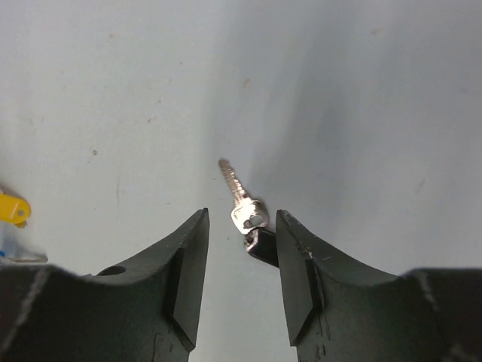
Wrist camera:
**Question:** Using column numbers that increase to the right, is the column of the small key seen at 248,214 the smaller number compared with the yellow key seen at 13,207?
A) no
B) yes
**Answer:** A

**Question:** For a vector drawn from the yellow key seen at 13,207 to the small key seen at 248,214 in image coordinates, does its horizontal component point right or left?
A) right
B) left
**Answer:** A

